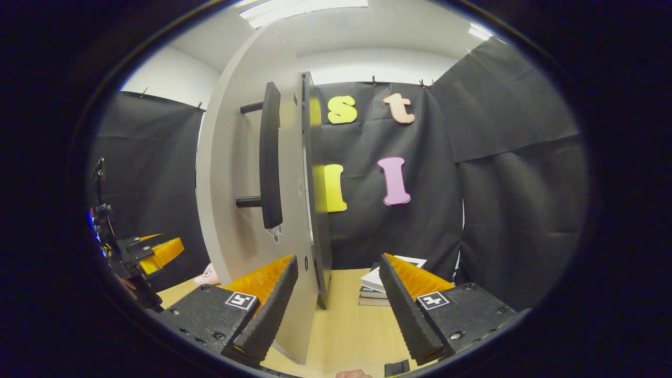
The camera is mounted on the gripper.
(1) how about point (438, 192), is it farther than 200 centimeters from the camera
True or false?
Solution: false
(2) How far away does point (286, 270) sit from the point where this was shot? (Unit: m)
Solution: 0.116 meters or so.
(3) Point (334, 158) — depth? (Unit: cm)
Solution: The camera is 89.7 centimeters from point (334, 158).
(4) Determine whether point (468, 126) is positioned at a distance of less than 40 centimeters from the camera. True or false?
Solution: false
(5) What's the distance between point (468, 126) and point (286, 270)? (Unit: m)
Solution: My estimate is 1.020 meters.
